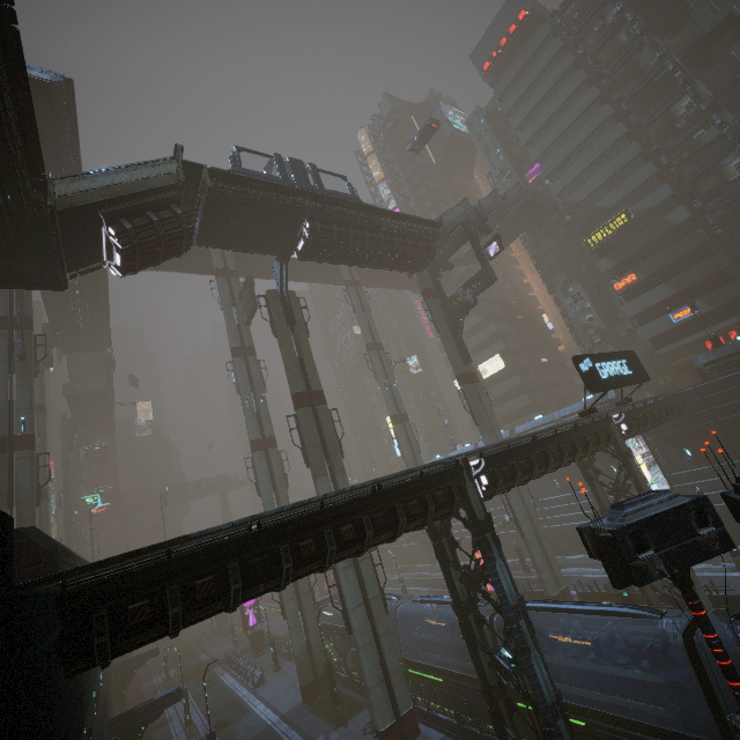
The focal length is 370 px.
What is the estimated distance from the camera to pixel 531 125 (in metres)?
48.7

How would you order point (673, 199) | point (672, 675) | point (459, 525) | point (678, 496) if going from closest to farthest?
point (678, 496) → point (672, 675) → point (673, 199) → point (459, 525)

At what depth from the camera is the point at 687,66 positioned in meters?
39.2

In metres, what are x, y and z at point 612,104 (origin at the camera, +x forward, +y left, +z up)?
(43.69, -28.60, 31.33)

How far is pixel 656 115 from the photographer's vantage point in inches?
1532

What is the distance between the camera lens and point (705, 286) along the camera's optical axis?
36062mm

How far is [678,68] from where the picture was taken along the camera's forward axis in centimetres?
3703

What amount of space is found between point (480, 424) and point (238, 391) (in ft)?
70.1

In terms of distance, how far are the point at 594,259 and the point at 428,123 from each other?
1033 inches

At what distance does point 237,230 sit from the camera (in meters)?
23.1

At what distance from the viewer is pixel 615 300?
4475 cm

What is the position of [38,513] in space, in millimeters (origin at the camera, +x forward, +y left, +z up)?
(35531, 31812, -13824)

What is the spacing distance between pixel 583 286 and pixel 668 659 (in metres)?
42.6

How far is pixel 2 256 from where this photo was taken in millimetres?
16266

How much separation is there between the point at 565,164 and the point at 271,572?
5448cm

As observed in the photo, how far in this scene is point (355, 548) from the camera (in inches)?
445

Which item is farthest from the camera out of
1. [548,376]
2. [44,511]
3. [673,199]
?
[548,376]

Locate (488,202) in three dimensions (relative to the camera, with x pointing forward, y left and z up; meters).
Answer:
(38.91, -12.46, 17.57)

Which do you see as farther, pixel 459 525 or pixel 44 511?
pixel 459 525

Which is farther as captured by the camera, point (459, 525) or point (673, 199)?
point (459, 525)

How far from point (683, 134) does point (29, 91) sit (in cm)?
5375

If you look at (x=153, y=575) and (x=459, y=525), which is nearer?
(x=153, y=575)

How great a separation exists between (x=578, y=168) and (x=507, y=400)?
106ft
